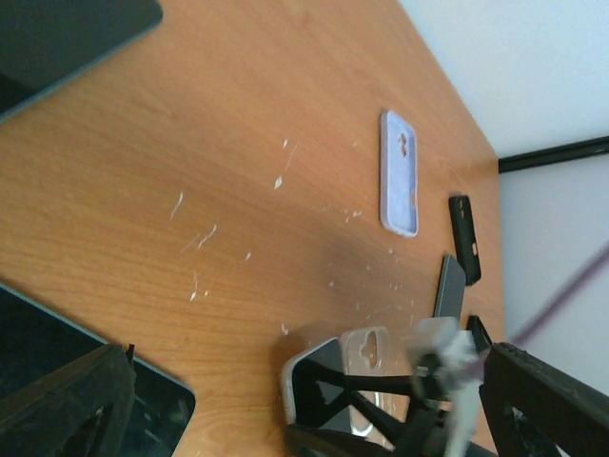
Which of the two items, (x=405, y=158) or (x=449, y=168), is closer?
(x=405, y=158)

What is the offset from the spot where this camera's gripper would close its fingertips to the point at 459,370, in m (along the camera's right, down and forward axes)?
(0.088, 0.045, 0.114)

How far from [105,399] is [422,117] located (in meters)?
0.572

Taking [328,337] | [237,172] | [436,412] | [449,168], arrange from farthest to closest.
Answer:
[449,168], [328,337], [237,172], [436,412]

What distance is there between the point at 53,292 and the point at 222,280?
0.102m

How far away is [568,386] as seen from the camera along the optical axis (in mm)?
67

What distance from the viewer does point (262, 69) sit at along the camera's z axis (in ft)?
1.024

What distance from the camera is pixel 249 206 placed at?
28.6 centimetres

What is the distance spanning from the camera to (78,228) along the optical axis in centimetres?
19.5

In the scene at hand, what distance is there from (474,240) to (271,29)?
1.648 ft

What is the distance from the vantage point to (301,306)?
31.7 cm

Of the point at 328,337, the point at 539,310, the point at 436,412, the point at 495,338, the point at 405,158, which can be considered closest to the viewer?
the point at 436,412

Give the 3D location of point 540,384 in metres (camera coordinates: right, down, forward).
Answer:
(0.045, 0.029, 0.069)

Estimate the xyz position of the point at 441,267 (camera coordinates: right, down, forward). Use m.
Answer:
(0.209, 0.056, 0.556)

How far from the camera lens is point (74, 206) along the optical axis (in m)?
0.194

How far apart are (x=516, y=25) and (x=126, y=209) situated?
622 millimetres

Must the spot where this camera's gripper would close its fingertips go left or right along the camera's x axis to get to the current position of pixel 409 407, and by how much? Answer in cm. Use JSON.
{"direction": "right", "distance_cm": 8.2}

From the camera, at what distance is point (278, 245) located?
30.5 cm

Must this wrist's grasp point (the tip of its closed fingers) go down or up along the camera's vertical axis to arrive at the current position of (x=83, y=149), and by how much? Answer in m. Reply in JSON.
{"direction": "up", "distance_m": 0.078}

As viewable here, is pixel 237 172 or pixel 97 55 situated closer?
pixel 97 55

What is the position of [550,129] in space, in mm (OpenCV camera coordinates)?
(528, -211, 780)

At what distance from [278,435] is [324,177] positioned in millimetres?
226

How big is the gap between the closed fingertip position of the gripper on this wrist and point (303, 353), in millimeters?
206

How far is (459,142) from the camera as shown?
68.4 centimetres

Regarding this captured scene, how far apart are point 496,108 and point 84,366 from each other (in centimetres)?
83.8

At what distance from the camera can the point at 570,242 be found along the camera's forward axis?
779mm

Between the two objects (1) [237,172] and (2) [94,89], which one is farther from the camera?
(1) [237,172]
